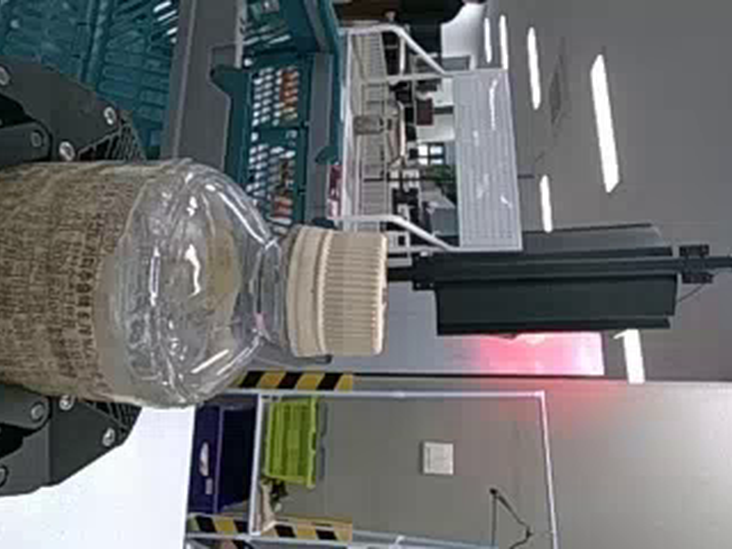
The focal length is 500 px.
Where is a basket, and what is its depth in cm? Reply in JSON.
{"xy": [289, 440], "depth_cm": 195.9}
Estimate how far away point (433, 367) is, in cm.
225.2
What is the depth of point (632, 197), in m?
3.776
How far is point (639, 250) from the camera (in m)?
1.489
